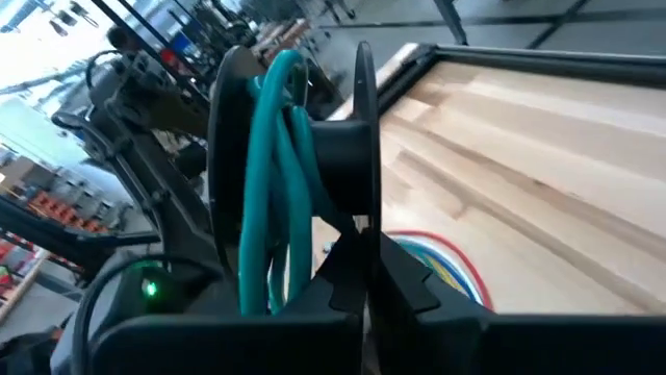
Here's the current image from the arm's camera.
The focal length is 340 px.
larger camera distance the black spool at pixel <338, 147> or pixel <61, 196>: pixel <61, 196>
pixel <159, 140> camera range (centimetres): 34
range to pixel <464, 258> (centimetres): 35
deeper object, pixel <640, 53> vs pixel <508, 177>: pixel <640, 53>
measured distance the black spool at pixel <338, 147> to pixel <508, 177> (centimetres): 34
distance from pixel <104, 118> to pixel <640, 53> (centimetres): 184
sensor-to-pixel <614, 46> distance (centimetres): 145
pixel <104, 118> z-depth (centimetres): 32
